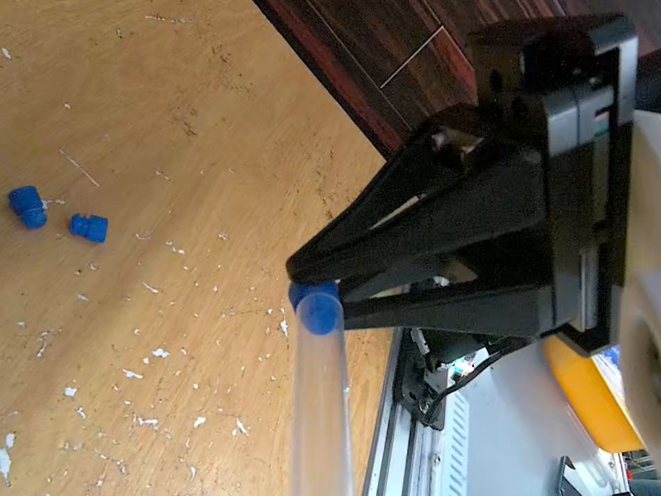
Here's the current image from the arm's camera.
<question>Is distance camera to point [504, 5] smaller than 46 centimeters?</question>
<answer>No.</answer>
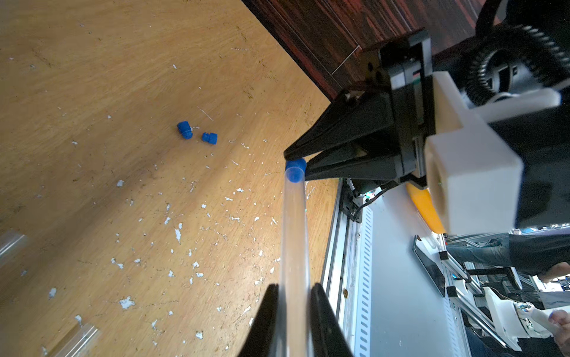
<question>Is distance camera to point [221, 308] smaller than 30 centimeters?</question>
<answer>Yes.</answer>
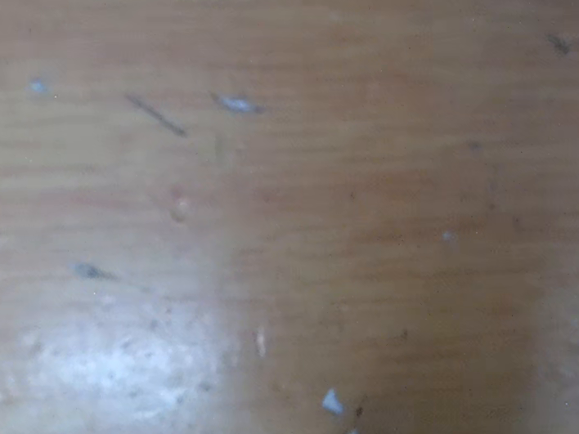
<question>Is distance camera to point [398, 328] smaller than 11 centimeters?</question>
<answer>Yes.</answer>
